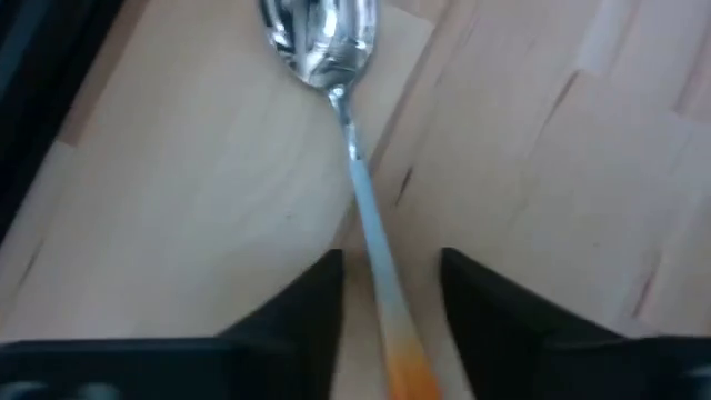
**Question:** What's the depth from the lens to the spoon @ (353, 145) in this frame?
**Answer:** 9.4cm

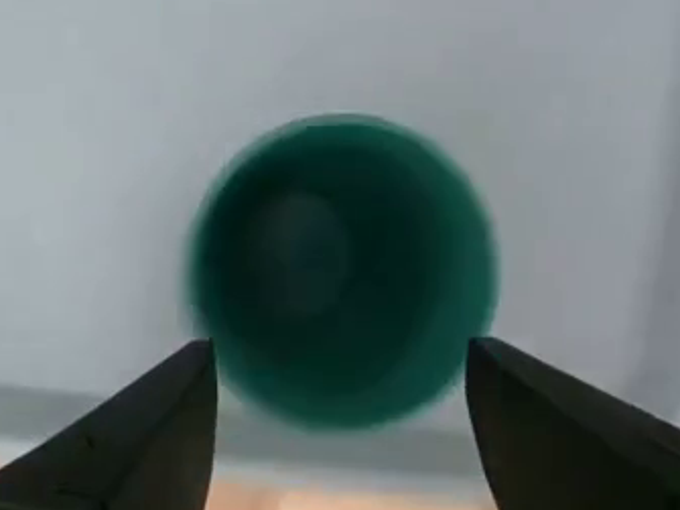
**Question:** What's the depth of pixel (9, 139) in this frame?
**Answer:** 23.6cm

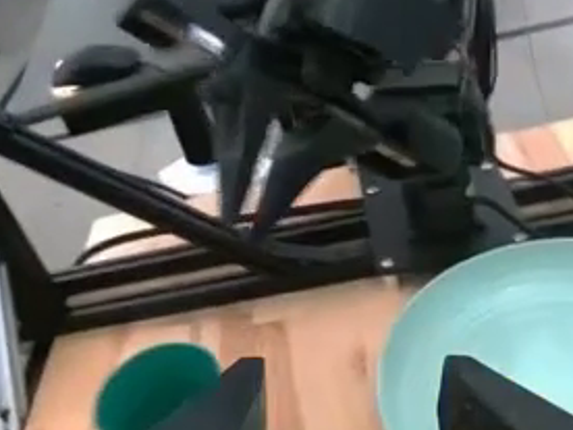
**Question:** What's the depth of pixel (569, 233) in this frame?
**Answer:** 55.5cm

